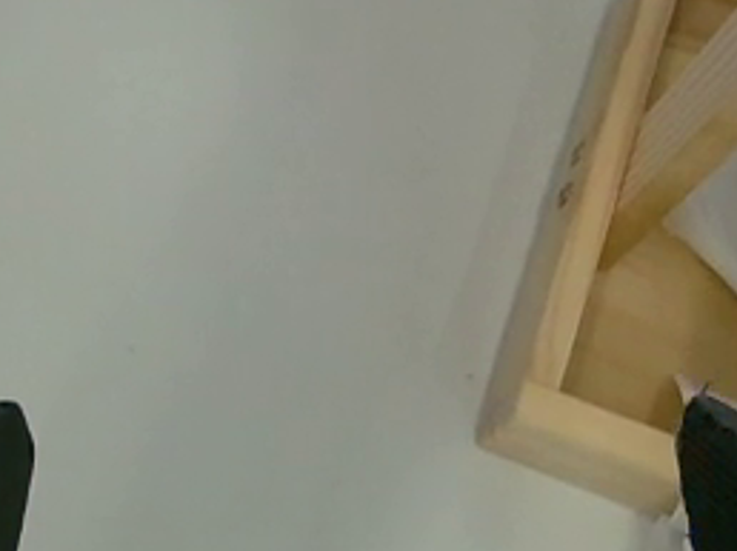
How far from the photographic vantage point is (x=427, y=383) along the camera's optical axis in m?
0.454

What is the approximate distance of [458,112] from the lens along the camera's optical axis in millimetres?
504

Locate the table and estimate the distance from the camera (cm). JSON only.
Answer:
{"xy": [235, 226], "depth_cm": 46.4}

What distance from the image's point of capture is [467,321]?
0.468 meters

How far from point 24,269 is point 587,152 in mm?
232

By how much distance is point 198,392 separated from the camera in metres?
0.435

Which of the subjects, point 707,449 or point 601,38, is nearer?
point 707,449

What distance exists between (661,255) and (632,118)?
0.225ft

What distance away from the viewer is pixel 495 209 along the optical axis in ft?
1.606

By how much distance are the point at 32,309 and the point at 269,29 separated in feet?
0.544

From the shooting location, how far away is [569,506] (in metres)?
0.446

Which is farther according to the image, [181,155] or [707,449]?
[181,155]

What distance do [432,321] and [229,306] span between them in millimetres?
84

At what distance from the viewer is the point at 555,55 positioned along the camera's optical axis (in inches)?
20.69

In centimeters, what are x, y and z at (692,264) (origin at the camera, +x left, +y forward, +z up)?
(-14.2, 49.5, 0.5)

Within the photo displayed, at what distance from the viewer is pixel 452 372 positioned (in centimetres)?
45.8

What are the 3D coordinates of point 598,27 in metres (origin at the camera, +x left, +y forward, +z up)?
(-0.109, 0.536, 0.118)
